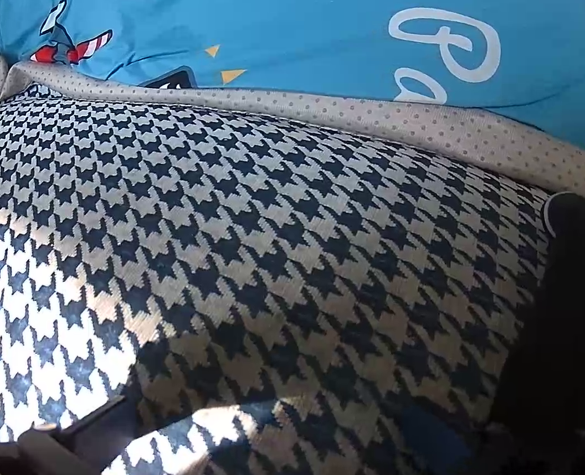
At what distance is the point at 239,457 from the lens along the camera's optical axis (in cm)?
12.7

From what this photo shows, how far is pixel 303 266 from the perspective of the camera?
7.52 inches

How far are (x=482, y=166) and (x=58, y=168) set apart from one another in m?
0.296

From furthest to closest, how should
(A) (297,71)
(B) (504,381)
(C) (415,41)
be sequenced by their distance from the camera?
(A) (297,71), (C) (415,41), (B) (504,381)

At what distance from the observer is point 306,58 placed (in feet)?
0.944

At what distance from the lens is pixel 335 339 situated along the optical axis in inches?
6.40

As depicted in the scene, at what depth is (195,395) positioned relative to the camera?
0.471 feet

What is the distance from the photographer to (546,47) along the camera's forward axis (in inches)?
9.15

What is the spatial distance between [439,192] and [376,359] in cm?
12.3

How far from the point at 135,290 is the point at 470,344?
15.1cm

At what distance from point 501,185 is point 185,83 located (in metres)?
0.247

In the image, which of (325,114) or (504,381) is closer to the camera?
(504,381)

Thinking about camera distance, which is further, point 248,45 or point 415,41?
point 248,45

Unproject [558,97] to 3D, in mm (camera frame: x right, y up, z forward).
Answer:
(191, 110, 242)

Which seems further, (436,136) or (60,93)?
(60,93)

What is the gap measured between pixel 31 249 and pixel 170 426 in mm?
138

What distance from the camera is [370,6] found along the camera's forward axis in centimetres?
26.7

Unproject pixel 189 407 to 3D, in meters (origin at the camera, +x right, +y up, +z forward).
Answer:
(-0.038, -0.062, 0.140)

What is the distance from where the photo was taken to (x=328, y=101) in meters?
0.289

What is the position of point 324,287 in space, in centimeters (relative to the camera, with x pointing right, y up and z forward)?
(1.4, -2.2, 18.2)

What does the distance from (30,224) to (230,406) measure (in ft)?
0.564

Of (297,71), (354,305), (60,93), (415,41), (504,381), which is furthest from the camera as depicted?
(60,93)

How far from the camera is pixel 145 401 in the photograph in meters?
0.141
